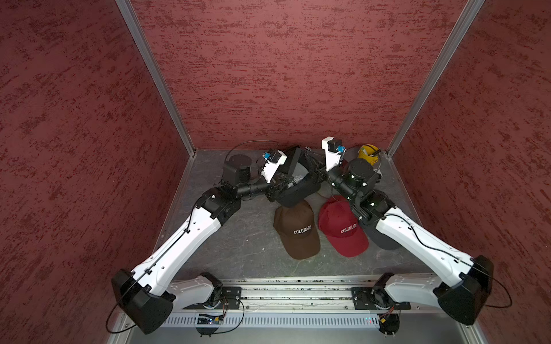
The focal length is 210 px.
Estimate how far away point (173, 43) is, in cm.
82.0
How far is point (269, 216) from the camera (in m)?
0.967
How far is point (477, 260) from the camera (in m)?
0.416
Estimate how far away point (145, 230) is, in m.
0.849
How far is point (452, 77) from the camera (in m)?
0.829
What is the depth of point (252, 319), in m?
0.717
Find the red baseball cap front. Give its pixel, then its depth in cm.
(339, 225), 85.6 cm
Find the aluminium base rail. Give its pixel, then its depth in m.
(289, 294), 0.770 m
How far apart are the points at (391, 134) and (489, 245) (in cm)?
67.7
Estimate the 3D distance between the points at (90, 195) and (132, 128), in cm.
28.7
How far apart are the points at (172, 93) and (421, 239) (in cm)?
111.2
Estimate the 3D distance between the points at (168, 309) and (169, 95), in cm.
89.5
